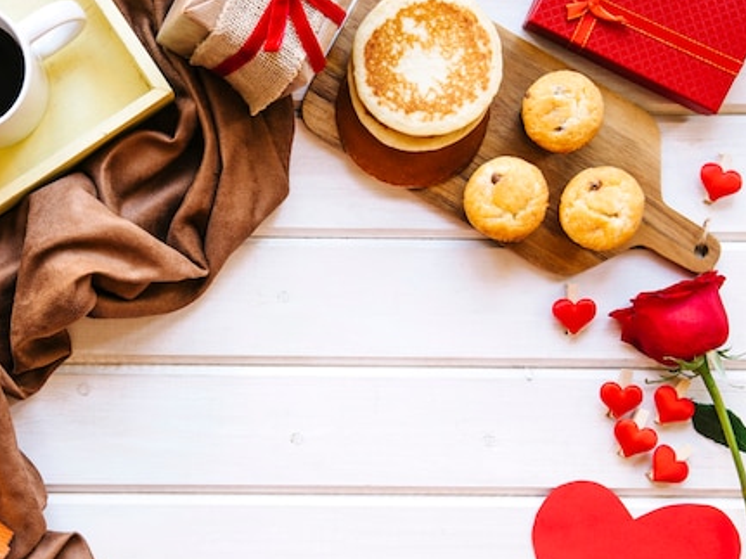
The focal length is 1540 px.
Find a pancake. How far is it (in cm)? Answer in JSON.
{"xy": [402, 160], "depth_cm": 100.9}
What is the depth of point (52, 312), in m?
0.965
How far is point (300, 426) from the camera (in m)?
1.016
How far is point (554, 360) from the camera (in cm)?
102.1
